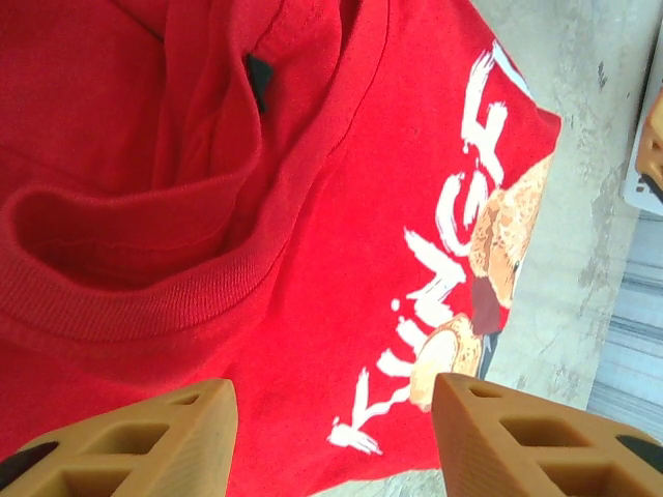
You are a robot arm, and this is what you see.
Quick one: depth of the point at (515,204)? Use a full sentence. -> The depth of the point at (515,204) is 24.0 centimeters.
How far into the scene is the t-shirt at (342,207), counting from the camera? Use a full sentence. -> The t-shirt at (342,207) appears at a camera distance of 16.2 centimeters.
